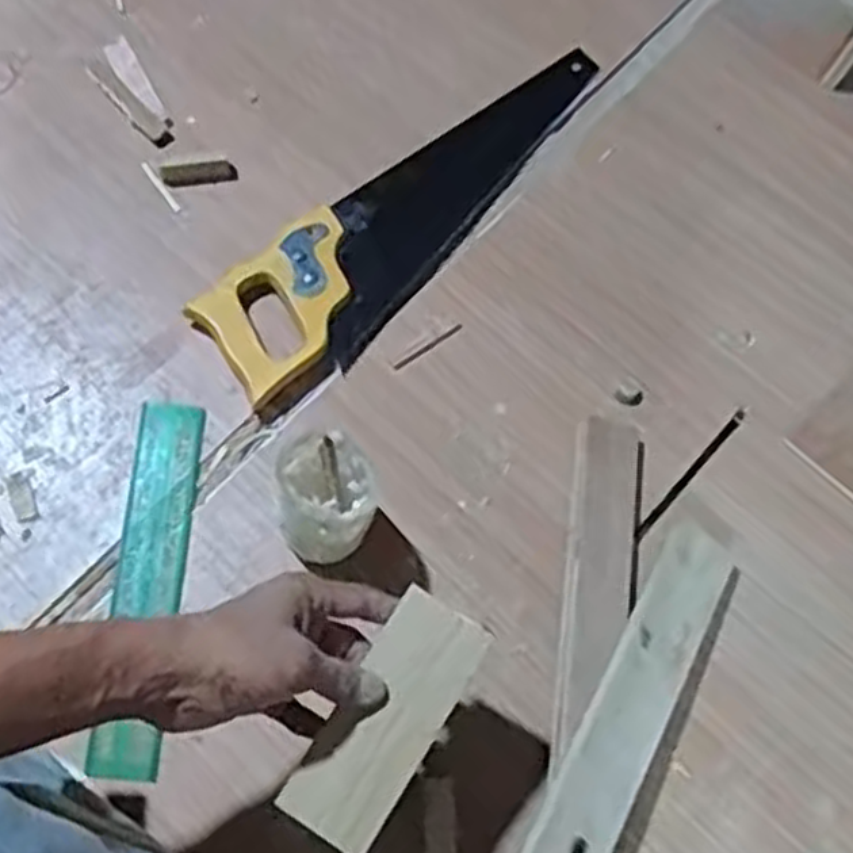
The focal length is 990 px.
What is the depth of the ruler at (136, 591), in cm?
67.3
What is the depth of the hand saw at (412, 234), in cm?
76.4
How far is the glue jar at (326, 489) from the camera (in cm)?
64.1
